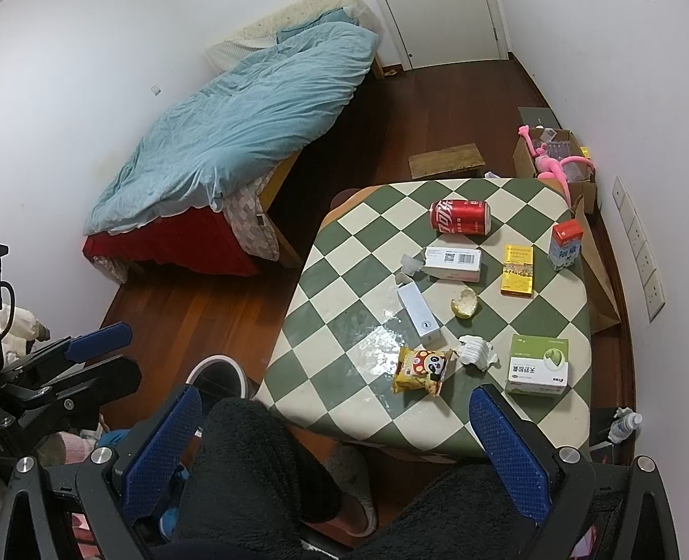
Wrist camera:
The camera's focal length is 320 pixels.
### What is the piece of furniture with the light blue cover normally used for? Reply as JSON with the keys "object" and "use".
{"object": "bed", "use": "sleeping"}

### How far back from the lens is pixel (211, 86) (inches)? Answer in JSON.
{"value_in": 82.2}

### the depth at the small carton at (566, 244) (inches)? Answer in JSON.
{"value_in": 16.9}

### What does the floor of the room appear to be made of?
The floor appears to be made of dark reddish-brown wood.

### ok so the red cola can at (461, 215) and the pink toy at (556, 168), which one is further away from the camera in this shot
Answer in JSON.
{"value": "pink toy"}

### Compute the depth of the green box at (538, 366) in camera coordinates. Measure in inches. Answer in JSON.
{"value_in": 14.2}

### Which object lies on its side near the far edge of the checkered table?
It is a red drink can.

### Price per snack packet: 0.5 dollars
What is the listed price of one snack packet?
0.5 dollars

